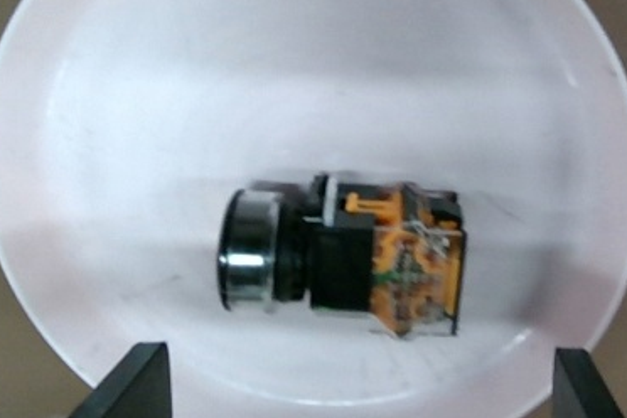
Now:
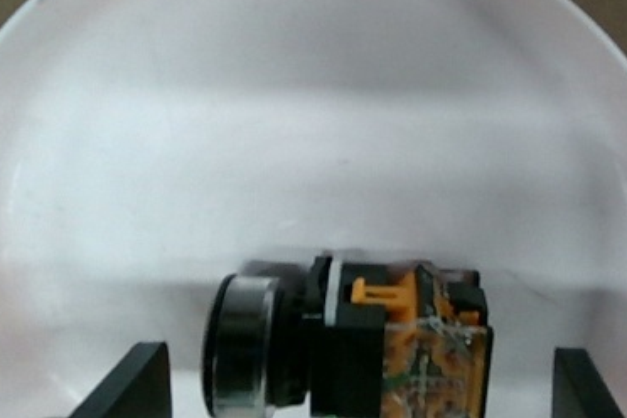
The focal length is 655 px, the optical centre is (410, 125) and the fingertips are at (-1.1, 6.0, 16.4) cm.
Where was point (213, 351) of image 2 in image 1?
[227, 250]
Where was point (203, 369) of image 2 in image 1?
[218, 264]
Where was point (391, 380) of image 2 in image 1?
[379, 275]
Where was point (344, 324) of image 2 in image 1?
[340, 225]
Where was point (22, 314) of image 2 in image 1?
[56, 224]
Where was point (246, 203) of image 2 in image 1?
[255, 129]
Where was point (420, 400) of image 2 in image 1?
[404, 295]
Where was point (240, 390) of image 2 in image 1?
[250, 284]
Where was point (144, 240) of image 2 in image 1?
[163, 159]
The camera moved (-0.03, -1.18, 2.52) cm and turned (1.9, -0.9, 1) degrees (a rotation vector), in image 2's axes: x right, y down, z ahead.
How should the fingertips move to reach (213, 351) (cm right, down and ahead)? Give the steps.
In image 1: (227, 250)
Lens distortion: small
Without the rotation = (227, 250) rotated by (-1.9, 0.9, -1) degrees = (239, 275)
Shift in y = 275 - 351 = -76 px
Pixels from centre = 275 - 125 = 150 px
Depth = (focal length * move down - pixels from centre * move ahead) / shift = (655 * (-1.18) - 150 * 2.52) / (-76) = (-772.9 - 378) / (-76) = -1150.9 / (-76) = 15.1 cm
Right of the camera = (x - centre x) * depth / focal length = (213 - 410) * 15.1 / 655 = -4.5 cm
Down from the camera = (y - centre y) * depth / focal length = (351 - 125) * 15.1 / 655 = 5.2 cm
From the fingertips = (right, down, depth) - fingertips = (-4.5, 5.2, 15.1) - (-1.1, 6.0, 16.4) = (-3.4, -0.8, -1.3) cm
Between the fingers? maybe
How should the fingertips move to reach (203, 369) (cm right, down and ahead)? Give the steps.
In image 1: (218, 264)
Lens distortion: small
Without the rotation = (218, 264) rotated by (-1.9, 0.9, -1) degrees = (230, 289)
Shift in y = 289 - 369 = -80 px
Pixels from centre = 289 - 125 = 164 px
Depth = (focal length * move down - pixels from centre * move ahead) / shift = (655 * (-1.18) - 164 * 2.52) / (-80) = (-772.9 - 413.28) / (-80) = -1186.18 / (-80) = 14.8 cm
Right of the camera = (x - centre x) * depth / focal length = (203 - 410) * 14.8 / 655 = -4.7 cm
Down from the camera = (y - centre y) * depth / focal length = (369 - 125) * 14.8 / 655 = 5.5 cm
From the fingertips = (right, down, depth) - fingertips = (-4.7, 5.5, 14.8) - (-1.1, 6.0, 16.4) = (-3.6, -0.5, -1.6) cm
Between the fingers? maybe
